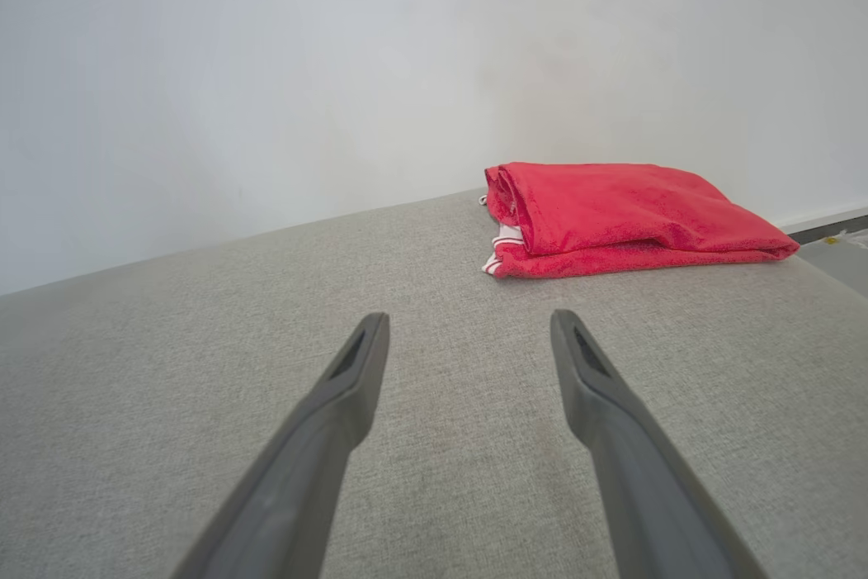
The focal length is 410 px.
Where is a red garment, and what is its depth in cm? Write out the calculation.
Position in the image: (606, 218)
Edges: (497, 220), (764, 220)
Apparent span = 764 - 497 = 267 px
Real span ~ 20.2 cm
Distance = focal length * real span / apparent span = 410 * 20.2 / 267 = 31.0 cm
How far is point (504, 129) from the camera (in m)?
0.603
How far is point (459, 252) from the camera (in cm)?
32.1
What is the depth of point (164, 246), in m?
0.578
